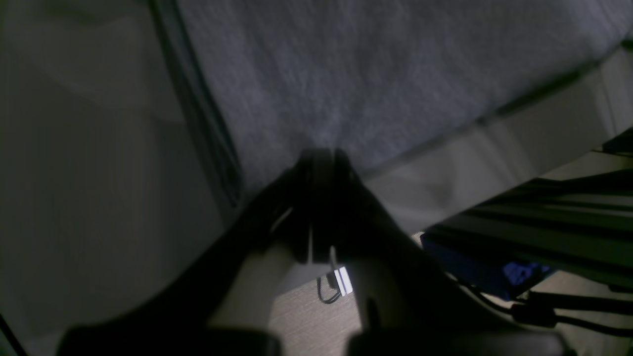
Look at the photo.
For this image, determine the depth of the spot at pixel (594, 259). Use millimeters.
about 213 mm
